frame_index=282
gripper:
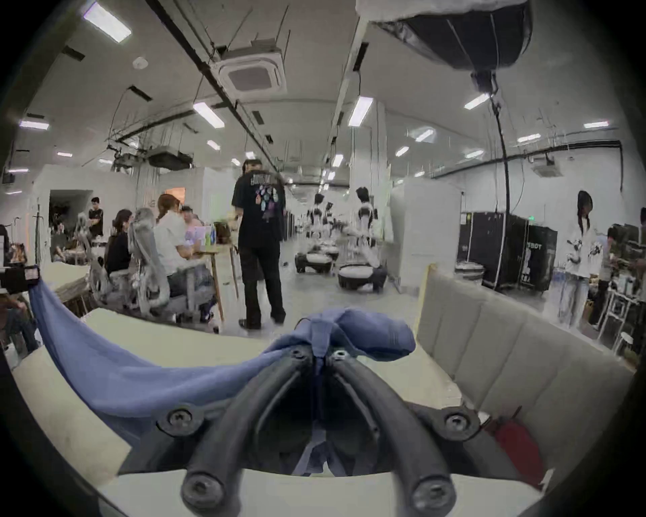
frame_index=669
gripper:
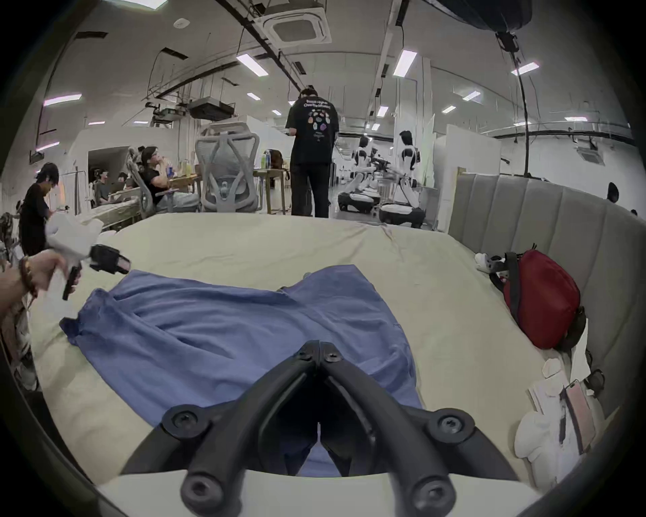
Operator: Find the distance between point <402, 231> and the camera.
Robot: Point <402, 231> sits about 2.8 feet away.
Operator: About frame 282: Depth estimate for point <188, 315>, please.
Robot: Its depth is about 3.7 feet.
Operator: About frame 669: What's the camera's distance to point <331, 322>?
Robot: It's roughly 1.0 feet from the lens.
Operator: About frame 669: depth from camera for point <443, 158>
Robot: Maybe 7.6 feet.
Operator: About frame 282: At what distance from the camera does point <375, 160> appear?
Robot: It's about 10.7 feet away.
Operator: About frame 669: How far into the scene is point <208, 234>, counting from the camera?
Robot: Looks like 2.2 feet.
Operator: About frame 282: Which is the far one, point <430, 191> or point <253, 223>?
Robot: Point <430, 191> is more distant.
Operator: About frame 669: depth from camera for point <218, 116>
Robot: It's 16.3 feet away.
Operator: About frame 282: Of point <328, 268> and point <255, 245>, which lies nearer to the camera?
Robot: Point <255, 245>, by the look of it.
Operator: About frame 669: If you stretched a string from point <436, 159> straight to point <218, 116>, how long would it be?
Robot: The distance is about 23.1 feet.
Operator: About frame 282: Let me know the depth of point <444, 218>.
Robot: 8.4 feet, roughly.
